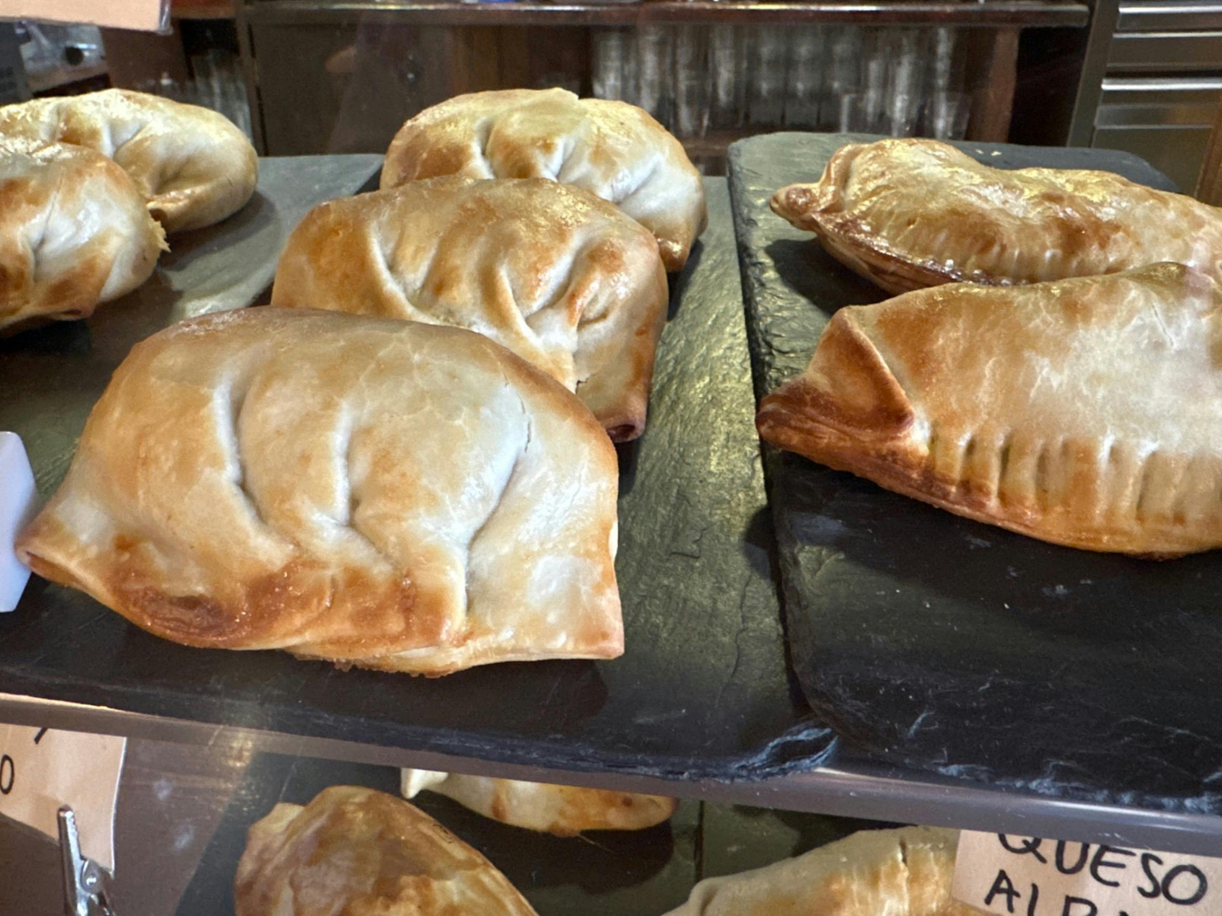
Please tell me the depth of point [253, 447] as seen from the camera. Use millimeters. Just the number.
684
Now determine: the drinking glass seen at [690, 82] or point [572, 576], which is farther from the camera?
drinking glass seen at [690, 82]
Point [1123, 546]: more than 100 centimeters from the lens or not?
Nope
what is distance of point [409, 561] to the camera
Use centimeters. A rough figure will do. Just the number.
67
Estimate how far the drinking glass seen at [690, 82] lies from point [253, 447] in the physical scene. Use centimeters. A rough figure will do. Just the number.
99
